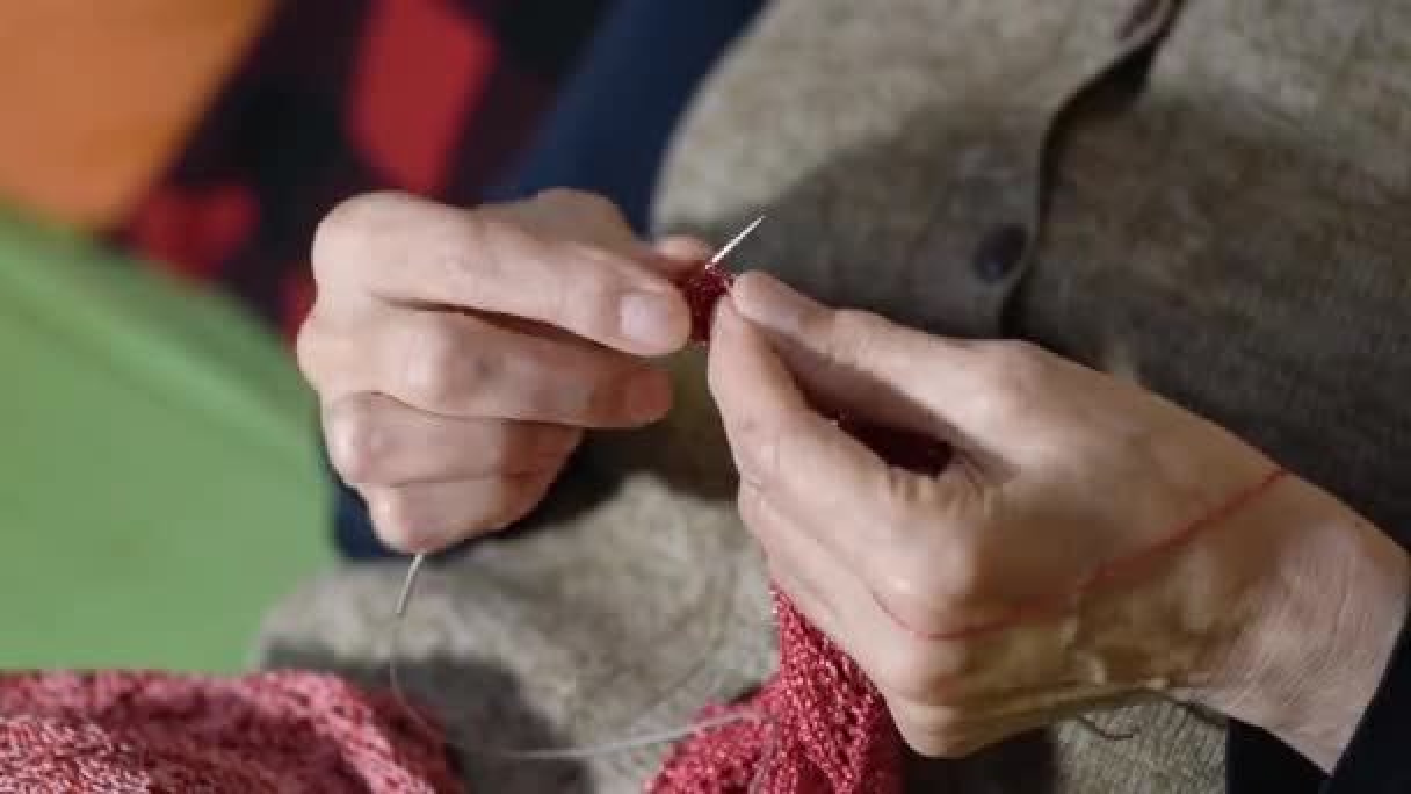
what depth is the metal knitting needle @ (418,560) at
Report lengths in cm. 46.3 cm
